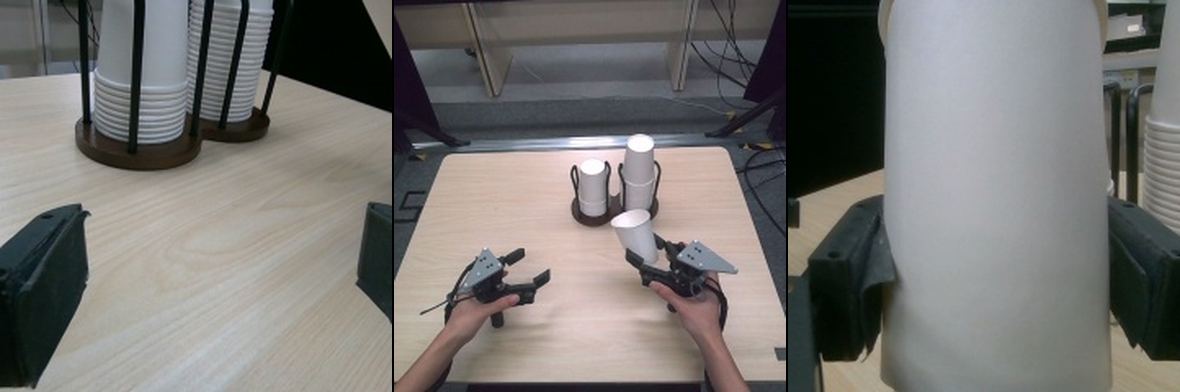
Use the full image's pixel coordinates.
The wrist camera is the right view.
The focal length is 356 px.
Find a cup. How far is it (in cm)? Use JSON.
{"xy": [997, 196], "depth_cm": 6.8}
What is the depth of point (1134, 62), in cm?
148.5
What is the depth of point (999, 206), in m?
0.068
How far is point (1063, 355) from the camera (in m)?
0.070
